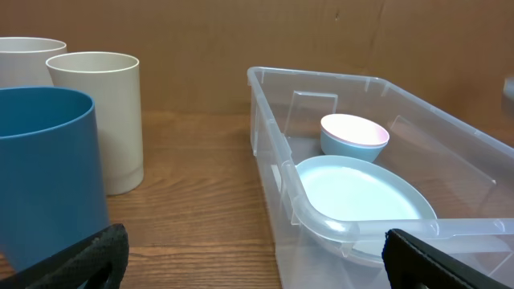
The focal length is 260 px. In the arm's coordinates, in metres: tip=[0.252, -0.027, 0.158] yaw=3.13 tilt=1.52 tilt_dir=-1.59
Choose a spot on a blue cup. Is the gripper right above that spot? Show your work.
Blue cup: at (48, 173)
Where the gripper would land: below the picture
Gap right in the picture ~ -0.141 m
Gap up in the picture ~ 0.081 m
Picture right, in the arm's axes = (cos(yaw), sin(yaw)) = (cos(3.13), sin(3.13)) = (-1.000, 0.012)
Picture up, in the arm's axes = (-sin(yaw), cos(yaw)) = (-0.012, -1.000)
Move = gap right * picture right + gap up * picture up = -0.141 * (-1.000, 0.012) + 0.081 * (-0.012, -1.000) = (0.140, -0.083) m
Goal = tip + move = (0.252, -0.027) + (0.140, -0.083) = (0.392, -0.110) m
Distance to move = sqrt(0.140**2 + (-0.083)**2) = 0.163 m
Lined up (within 0.02 m)? 0.163 >= 0.02, so no
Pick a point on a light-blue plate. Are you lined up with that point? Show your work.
Light-blue plate: at (362, 197)
Where the gripper would land: below the picture
Gap right in the picture ~ 0.171 m
Gap up in the picture ~ 0.223 m
Picture right, in the arm's axes = (cos(yaw), sin(yaw)) = (cos(3.13), sin(3.13)) = (-1.000, 0.012)
Picture up, in the arm's axes = (-sin(yaw), cos(yaw)) = (-0.012, -1.000)
Move = gap right * picture right + gap up * picture up = 0.171 * (-1.000, 0.012) + 0.223 * (-0.012, -1.000) = (-0.174, -0.221) m
Goal = tip + move = (0.252, -0.027) + (-0.174, -0.221) = (0.078, -0.248) m
Distance to move = sqrt((-0.174)**2 + (-0.221)**2) = 0.281 m
Lined up (within 0.02 m)? 0.281 >= 0.02, so no
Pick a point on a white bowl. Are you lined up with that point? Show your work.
White bowl: at (354, 134)
Where the gripper would land: below the picture
Gap right in the picture ~ 0.179 m
Gap up in the picture ~ 0.330 m
Picture right, in the arm's axes = (cos(yaw), sin(yaw)) = (cos(3.13), sin(3.13)) = (-1.000, 0.012)
Picture up, in the arm's axes = (-sin(yaw), cos(yaw)) = (-0.012, -1.000)
Move = gap right * picture right + gap up * picture up = 0.179 * (-1.000, 0.012) + 0.330 * (-0.012, -1.000) = (-0.183, -0.328) m
Goal = tip + move = (0.252, -0.027) + (-0.183, -0.328) = (0.069, -0.355) m
Distance to move = sqrt((-0.183)**2 + (-0.328)**2) = 0.376 m
Lined up (within 0.02 m)? 0.376 >= 0.02, so no
